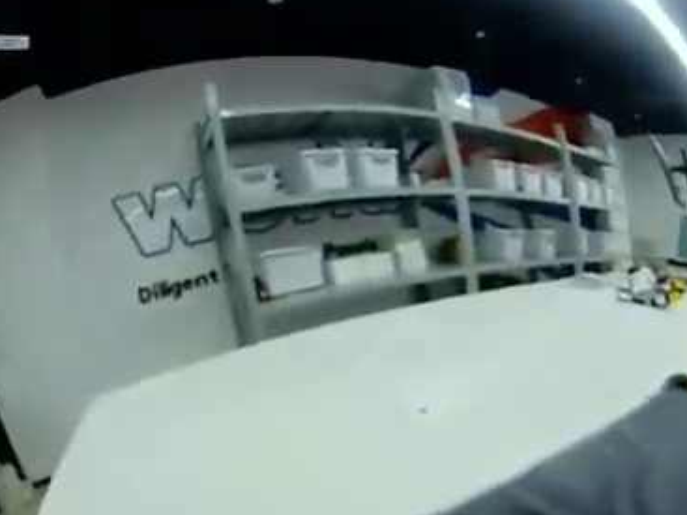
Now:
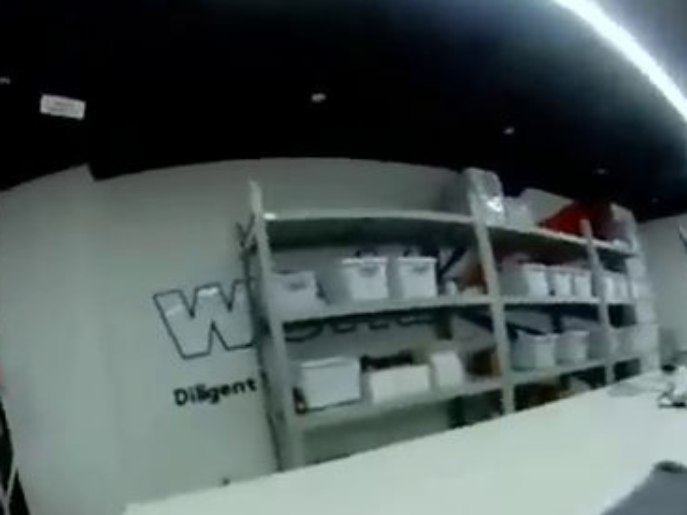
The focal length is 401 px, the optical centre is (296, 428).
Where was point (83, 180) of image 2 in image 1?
[34, 100]
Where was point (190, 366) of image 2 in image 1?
[151, 263]
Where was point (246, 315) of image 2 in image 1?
[206, 211]
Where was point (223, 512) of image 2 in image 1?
[182, 386]
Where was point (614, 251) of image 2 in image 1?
[589, 158]
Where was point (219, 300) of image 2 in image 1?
[179, 198]
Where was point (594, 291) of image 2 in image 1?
[565, 192]
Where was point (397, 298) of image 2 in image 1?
[359, 187]
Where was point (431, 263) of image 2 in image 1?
[393, 154]
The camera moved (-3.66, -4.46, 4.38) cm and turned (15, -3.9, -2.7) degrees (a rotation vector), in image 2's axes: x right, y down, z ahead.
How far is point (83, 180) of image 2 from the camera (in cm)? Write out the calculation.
In image 1: (34, 100)
Lens distortion: too large to triangulate
Depth ~ 195.4 cm
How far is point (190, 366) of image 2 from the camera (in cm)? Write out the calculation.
In image 1: (151, 263)
Lens distortion: too large to triangulate
Depth ~ 242.8 cm
